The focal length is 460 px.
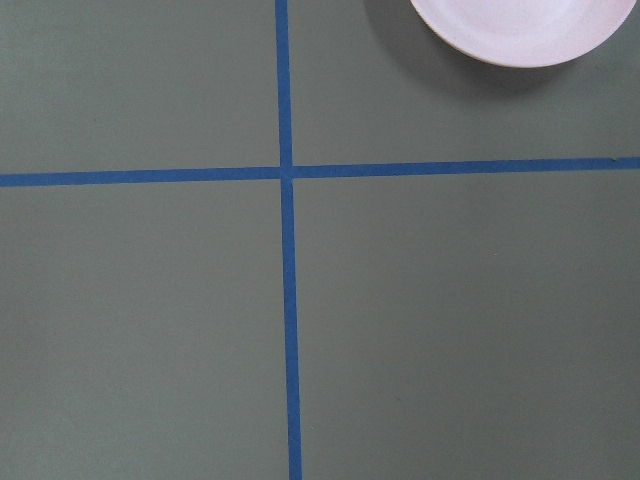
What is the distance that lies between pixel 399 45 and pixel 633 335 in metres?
0.305

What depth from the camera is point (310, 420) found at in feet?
1.221

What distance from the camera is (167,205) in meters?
0.375

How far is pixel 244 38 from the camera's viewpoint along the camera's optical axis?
0.379 meters

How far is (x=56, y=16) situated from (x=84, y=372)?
0.951 ft

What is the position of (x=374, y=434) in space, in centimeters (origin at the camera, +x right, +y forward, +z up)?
(4.4, 37.3, -15.5)

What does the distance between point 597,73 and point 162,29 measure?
1.181ft

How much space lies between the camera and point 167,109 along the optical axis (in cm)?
37.6

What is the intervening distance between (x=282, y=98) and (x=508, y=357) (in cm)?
27.9

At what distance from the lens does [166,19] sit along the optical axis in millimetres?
378

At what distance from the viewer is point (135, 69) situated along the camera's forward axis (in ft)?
1.236

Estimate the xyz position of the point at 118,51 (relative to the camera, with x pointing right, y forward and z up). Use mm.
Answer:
(-164, 377, 155)

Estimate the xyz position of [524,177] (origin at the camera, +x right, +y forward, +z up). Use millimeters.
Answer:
(167, 380, 53)

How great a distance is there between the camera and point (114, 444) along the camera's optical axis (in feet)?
1.210

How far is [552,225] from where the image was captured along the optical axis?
14.95 inches

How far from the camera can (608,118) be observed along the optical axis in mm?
382

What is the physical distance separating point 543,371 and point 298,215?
0.236m

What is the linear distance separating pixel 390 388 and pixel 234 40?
31.0 centimetres
